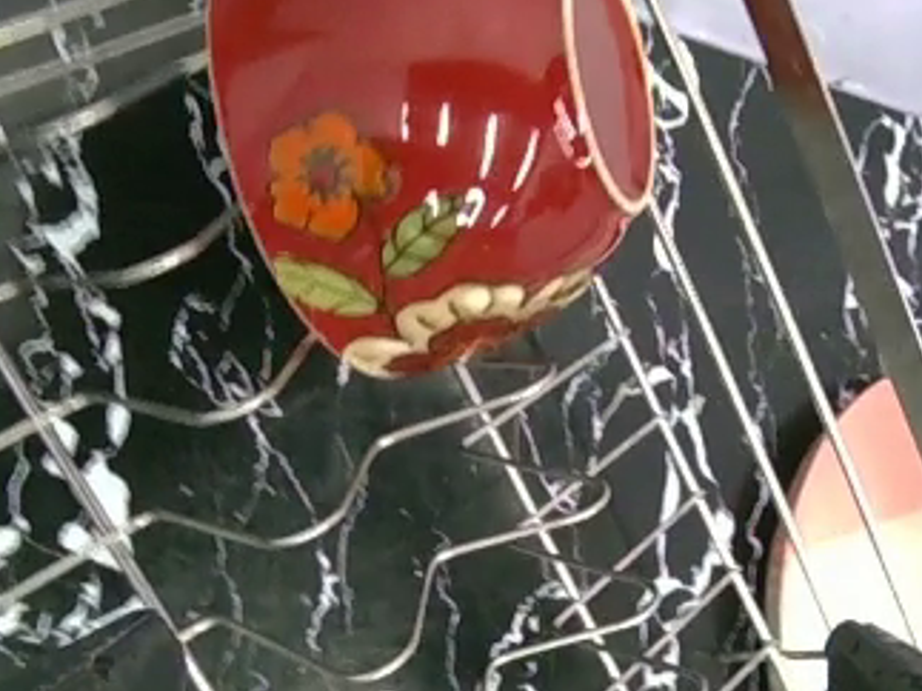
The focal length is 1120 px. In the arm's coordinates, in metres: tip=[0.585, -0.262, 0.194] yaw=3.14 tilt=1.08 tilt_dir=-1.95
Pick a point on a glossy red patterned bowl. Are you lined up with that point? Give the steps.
Glossy red patterned bowl: at (432, 78)
Going straight down, the gripper lands at: (129, 622)
Offset right in the image ≈ 0.016 m
Offset up in the image ≈ 0.104 m
Image right, in the arm's axes = (cos(yaw), sin(yaw)) = (cos(3.14), sin(3.14)) = (-1.000, 0.002)
Image up, in the arm's axes = (-sin(yaw), cos(yaw)) = (-0.002, -1.000)
Move = offset right × image right + offset up × image up = 0.016 × (-1.000, 0.002) + 0.104 × (-0.002, -1.000) = (-0.016, -0.104) m
New position = tip + move = (0.585, -0.262) + (-0.016, -0.104) = (0.569, -0.366) m
Length of the move = √((-0.016)² + (-0.104)²) = 0.105 m
Lined up (within 0.02 m)? 0.105 ≥ 0.02, so no
